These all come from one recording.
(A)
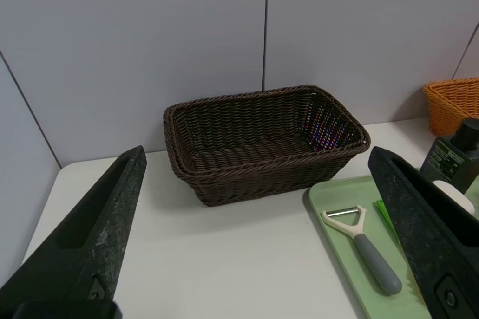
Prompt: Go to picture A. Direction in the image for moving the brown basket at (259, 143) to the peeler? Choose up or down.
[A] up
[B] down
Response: [B]

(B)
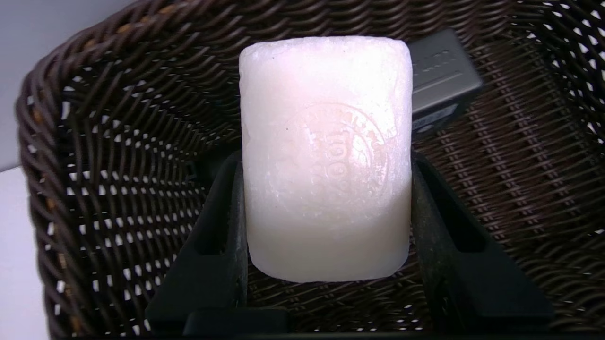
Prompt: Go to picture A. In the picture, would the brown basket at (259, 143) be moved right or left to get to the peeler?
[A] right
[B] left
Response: [A]

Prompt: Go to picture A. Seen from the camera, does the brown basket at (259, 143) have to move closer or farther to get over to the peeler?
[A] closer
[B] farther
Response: [A]

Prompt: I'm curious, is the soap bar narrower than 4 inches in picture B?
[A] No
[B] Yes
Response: [B]

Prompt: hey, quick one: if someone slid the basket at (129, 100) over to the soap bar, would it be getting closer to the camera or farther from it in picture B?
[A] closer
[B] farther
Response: [A]

